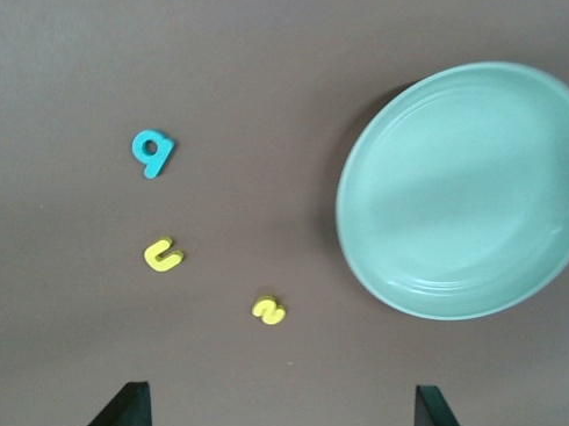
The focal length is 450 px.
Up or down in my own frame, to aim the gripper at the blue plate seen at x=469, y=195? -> up
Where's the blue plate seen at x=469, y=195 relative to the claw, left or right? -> right
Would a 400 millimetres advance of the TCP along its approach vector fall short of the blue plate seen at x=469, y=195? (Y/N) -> N
